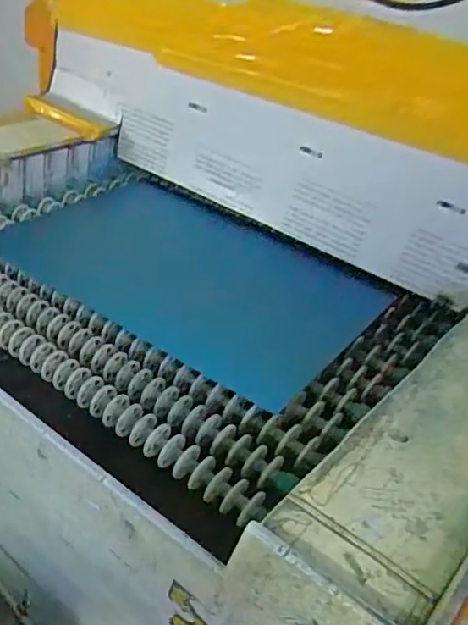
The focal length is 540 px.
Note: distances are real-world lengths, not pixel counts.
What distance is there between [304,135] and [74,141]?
1.310ft

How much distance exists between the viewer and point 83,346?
0.644 metres

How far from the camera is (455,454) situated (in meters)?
0.538

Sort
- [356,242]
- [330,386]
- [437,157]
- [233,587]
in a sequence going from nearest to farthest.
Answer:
[233,587], [330,386], [437,157], [356,242]

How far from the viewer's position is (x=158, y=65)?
40.60 inches

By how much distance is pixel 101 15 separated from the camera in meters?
1.078

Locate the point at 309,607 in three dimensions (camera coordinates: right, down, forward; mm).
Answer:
(55, 213, 368)

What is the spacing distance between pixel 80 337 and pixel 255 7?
548mm

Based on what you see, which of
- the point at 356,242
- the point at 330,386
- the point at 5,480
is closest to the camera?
the point at 5,480

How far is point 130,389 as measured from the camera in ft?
1.998

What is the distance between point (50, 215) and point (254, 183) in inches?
13.74

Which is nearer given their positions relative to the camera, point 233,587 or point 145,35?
point 233,587

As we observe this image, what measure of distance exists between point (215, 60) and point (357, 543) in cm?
79.7

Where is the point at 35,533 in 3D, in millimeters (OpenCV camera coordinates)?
(-256, 282, 615)

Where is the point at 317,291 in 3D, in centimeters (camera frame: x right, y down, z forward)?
(11.9, -1.5, 96.5)

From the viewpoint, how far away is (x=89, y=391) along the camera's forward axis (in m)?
0.579

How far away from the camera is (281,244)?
100.7 centimetres

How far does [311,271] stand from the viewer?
0.976 metres

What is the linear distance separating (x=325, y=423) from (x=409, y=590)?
255mm

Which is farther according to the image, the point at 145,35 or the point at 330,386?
the point at 145,35

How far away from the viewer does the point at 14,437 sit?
20.97 inches

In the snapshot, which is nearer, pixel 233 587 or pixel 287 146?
pixel 233 587

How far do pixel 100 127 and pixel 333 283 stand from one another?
0.512 meters
